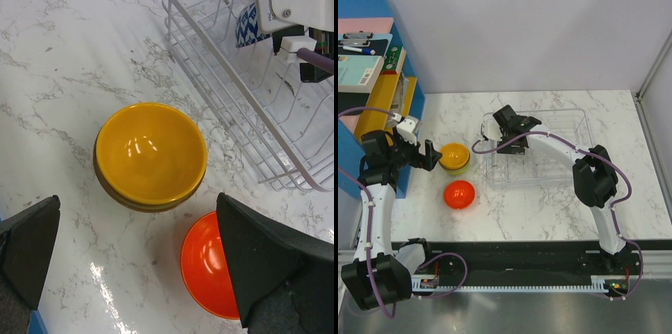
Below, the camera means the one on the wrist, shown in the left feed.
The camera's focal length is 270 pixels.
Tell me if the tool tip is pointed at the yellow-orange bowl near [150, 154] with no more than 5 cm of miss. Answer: no
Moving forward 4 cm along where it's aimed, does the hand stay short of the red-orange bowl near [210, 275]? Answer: no
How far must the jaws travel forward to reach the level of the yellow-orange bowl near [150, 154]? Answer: 0.126 m along the approach axis.
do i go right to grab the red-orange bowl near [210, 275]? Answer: yes
